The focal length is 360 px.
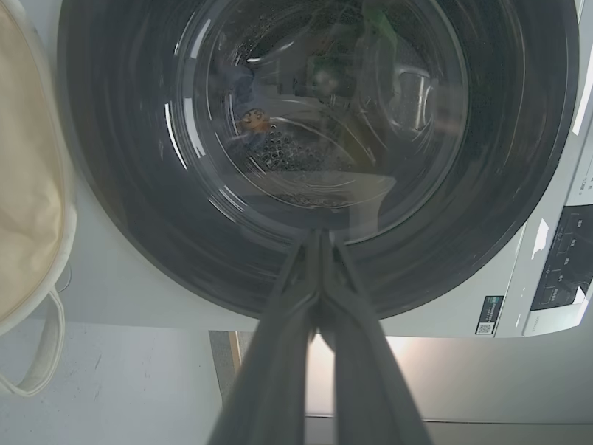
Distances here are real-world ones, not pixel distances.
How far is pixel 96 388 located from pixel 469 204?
87.3 cm

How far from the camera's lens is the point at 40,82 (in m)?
0.386

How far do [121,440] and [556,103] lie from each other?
1.131m

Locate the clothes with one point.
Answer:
(248, 109)

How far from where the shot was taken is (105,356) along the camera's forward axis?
0.871 m

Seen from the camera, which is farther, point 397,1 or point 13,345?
point 13,345

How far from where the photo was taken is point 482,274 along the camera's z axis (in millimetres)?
452

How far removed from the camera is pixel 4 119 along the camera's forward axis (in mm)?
389

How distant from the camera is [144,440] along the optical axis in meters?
1.061

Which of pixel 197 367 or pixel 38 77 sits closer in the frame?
pixel 38 77

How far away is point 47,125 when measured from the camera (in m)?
0.403

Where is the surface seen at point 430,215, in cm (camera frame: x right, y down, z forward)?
(15.3, -0.7, 40.4)

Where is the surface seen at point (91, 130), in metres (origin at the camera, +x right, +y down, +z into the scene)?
(-0.202, -0.091, 0.368)

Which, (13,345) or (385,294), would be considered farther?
(13,345)

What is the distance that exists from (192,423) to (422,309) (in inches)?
48.80

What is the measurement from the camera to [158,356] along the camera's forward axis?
1114mm

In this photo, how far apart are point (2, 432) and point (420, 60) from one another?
0.821 m

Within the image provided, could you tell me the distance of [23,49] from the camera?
1.208ft
